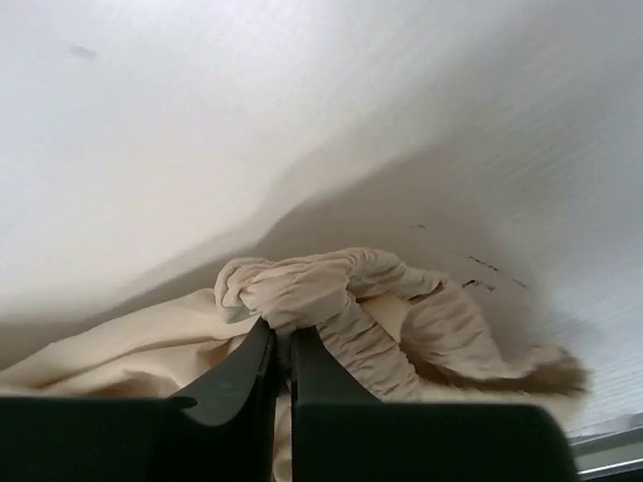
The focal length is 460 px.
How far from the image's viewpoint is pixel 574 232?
184 millimetres

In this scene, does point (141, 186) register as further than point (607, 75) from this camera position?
Yes

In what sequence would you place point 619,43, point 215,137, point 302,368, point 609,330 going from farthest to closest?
1. point 609,330
2. point 215,137
3. point 619,43
4. point 302,368

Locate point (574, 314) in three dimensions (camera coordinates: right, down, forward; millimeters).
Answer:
(115, 33, 208)

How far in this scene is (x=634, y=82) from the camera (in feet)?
0.491

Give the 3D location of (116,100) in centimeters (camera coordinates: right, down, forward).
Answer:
(-7.9, -5.3, 17.4)

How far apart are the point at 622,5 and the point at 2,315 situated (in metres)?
0.323

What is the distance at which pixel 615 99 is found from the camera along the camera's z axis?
0.153 metres

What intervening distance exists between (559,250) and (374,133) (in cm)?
9.2

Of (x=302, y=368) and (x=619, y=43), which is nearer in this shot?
(x=302, y=368)

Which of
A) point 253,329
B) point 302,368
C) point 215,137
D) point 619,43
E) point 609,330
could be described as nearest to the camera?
point 302,368

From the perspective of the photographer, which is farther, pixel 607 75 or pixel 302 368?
pixel 607 75

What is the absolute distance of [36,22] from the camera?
0.160 meters

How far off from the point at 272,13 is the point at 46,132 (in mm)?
108

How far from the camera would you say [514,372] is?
0.203m

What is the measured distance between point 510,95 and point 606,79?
1.13 inches

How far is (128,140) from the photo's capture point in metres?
0.183

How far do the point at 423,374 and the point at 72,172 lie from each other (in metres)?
0.173

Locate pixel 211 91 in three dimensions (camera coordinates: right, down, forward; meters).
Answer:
(-0.040, -0.054, 0.168)

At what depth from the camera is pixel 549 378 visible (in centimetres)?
21.2

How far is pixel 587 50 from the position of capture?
14.6cm

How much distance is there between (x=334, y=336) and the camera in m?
0.144

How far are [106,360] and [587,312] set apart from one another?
0.225 m
